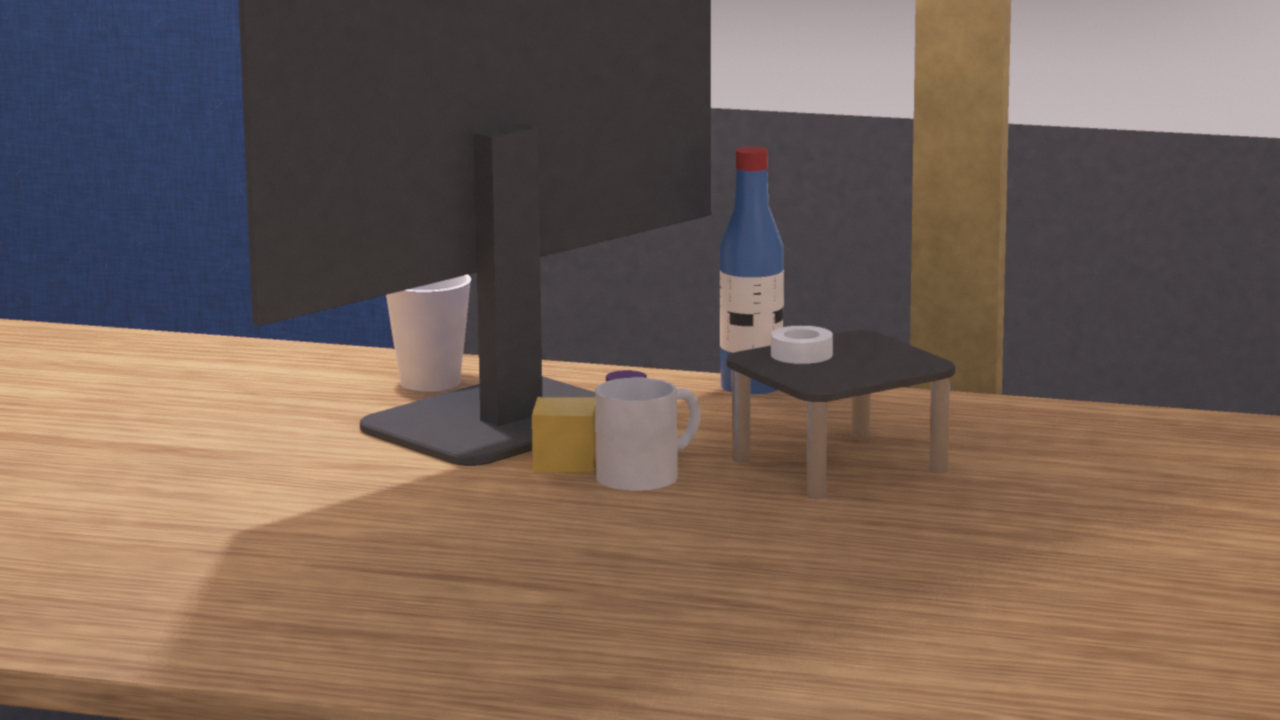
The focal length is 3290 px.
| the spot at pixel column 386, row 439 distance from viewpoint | 300 cm |
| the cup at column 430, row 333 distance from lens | 312 cm |
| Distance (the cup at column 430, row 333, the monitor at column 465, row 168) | 23 cm |
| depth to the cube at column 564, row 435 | 290 cm |
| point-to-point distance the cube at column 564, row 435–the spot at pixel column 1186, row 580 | 58 cm |
